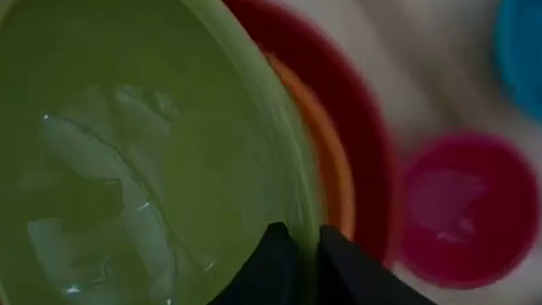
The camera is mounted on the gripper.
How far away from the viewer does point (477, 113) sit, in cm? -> 32.3 centimetres.
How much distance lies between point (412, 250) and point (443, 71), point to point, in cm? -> 14.4 centimetres.
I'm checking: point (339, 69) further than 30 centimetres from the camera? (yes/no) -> No.
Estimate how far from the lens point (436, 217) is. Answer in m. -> 0.304 metres.
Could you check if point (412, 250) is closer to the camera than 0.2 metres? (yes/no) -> No.
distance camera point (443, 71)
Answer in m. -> 0.322 metres.
